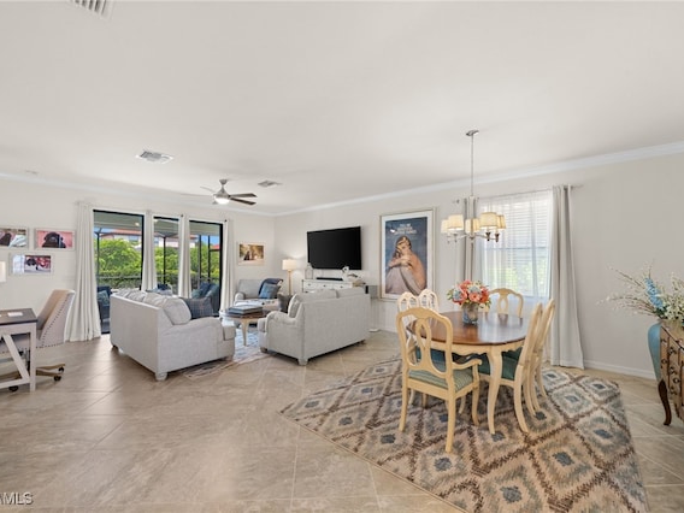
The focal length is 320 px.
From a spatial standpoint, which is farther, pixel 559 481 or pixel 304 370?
pixel 304 370

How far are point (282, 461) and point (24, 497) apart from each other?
1533 mm

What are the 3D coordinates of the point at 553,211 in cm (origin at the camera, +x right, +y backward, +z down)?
(286, -438, -61)

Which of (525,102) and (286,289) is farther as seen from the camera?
(286,289)

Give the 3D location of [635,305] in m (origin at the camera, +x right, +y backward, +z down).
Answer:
(3.50, -3.87, 0.58)

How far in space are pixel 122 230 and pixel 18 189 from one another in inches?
62.3

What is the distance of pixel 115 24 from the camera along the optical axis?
1773mm

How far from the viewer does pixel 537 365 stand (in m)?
3.14

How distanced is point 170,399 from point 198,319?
1116 millimetres

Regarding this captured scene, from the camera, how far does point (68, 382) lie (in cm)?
359

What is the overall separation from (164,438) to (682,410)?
3.70 meters

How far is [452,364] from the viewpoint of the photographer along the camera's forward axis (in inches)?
95.5

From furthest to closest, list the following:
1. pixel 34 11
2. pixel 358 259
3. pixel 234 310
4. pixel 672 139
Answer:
1. pixel 358 259
2. pixel 234 310
3. pixel 672 139
4. pixel 34 11

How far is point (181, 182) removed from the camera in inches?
207

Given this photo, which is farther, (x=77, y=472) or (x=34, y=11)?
(x=77, y=472)

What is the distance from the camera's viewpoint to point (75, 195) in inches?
215

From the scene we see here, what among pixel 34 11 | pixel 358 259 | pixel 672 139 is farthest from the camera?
pixel 358 259

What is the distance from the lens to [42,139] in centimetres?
341

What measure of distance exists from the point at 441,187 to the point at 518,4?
3.99 metres

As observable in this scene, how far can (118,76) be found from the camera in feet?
7.42

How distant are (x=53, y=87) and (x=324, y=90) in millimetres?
2094

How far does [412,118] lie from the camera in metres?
3.01

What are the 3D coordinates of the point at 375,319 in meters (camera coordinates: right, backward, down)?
(0.67, -6.57, 1.31)
